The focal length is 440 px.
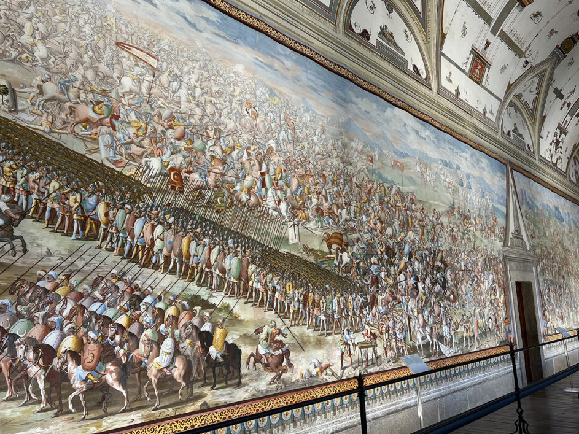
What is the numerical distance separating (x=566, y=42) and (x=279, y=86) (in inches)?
428

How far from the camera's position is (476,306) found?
29.8 ft

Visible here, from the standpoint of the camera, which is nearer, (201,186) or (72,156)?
(72,156)

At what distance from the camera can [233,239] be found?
4.64m

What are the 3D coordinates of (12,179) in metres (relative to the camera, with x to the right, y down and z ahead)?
(-2.01, -0.27, 3.22)

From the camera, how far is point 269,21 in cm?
554

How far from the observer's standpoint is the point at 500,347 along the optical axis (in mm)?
9669

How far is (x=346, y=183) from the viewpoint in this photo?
6.34m

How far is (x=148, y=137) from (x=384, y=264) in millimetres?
4117

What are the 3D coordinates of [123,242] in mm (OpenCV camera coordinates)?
(-1408, 218, 3754)

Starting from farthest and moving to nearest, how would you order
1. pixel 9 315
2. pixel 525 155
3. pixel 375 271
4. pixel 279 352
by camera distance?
pixel 525 155 → pixel 375 271 → pixel 279 352 → pixel 9 315

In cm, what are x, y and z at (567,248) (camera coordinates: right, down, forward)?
(967, 111, 1507)

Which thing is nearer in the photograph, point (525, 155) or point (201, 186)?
point (201, 186)

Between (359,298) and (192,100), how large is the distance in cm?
348

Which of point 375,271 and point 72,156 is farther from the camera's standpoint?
point 375,271

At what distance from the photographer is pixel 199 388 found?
4017 mm

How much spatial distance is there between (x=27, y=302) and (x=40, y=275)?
0.21m

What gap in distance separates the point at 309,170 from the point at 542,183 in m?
11.5

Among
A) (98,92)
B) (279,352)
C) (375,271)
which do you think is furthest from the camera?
(375,271)

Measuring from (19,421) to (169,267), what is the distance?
1554 millimetres

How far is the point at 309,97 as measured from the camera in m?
5.95

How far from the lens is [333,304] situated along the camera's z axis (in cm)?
571

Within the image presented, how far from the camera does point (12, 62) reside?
336cm
